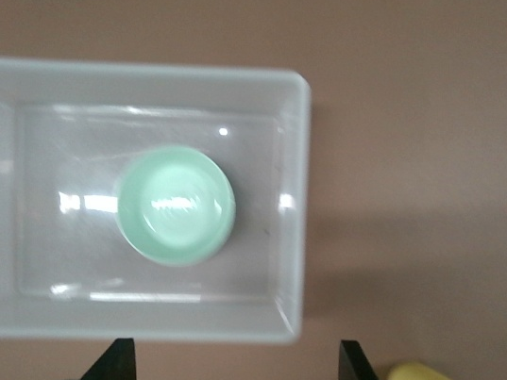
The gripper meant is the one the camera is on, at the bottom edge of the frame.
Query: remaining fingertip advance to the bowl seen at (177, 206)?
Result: 25.6 centimeters
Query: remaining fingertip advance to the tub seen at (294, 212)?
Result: 18.5 centimeters
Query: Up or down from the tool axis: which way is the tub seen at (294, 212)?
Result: Up
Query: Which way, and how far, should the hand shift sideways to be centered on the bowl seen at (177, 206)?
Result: Left: 8.4 centimeters
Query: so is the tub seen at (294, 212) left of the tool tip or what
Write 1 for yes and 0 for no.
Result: 0
